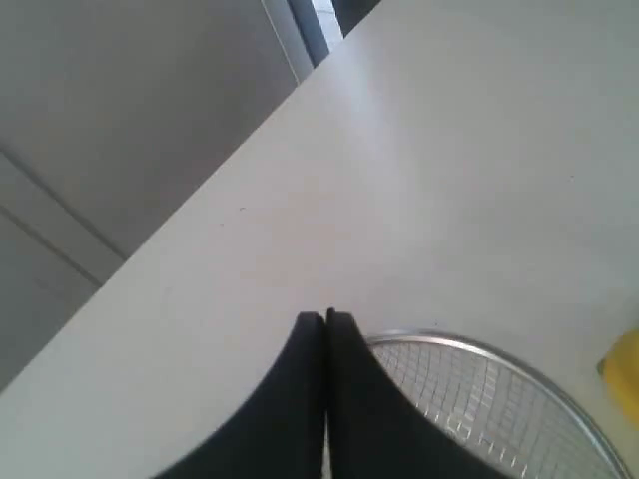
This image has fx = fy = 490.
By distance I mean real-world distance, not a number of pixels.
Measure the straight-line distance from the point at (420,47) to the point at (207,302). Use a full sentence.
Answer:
A string stretched from the point at (420,47) to the point at (207,302) would measure 325mm.
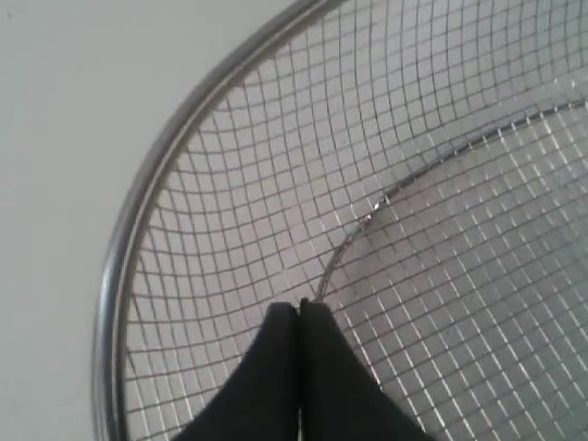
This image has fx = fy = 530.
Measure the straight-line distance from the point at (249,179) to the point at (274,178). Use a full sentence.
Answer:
A string stretched from the point at (249,179) to the point at (274,178) would measure 9mm.
